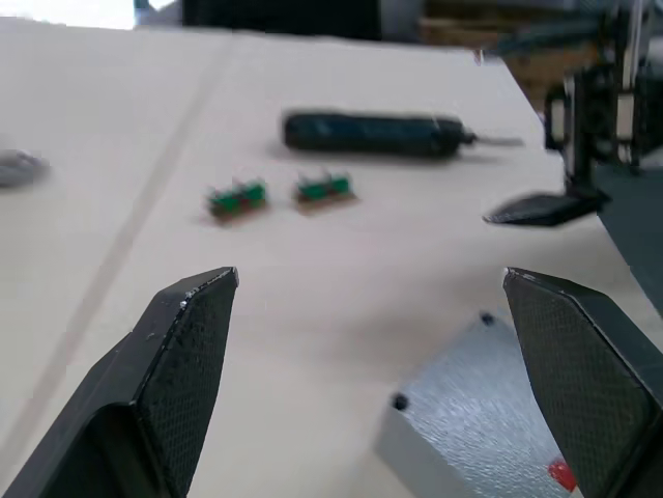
Camera-to-spot at (295, 113) range (centimeters)? Digits only.
37.7
Camera-to-spot at (584, 385) range (centimeters)? Digits only.
7.0
Camera-to-spot at (606, 92) range (centimeters)? Digits only.
21.9
Camera-to-spot at (528, 317) range (centimeters)? Digits only.
9.1
